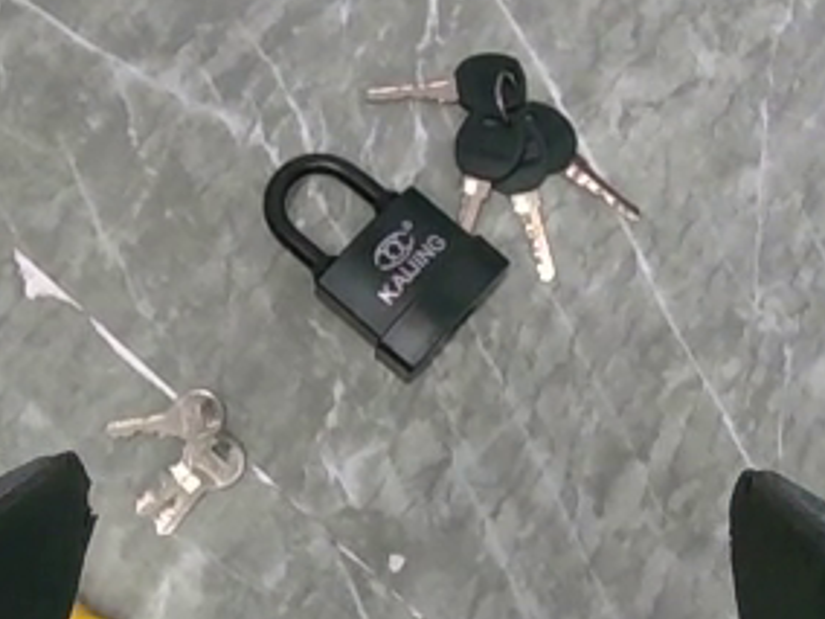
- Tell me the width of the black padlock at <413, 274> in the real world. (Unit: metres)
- Roughly 0.053 metres
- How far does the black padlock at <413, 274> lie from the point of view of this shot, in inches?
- Roughly 15.9 inches
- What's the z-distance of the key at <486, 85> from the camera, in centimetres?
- Roughly 44.6 centimetres
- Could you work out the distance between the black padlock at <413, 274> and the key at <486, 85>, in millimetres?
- Roughly 92 millimetres
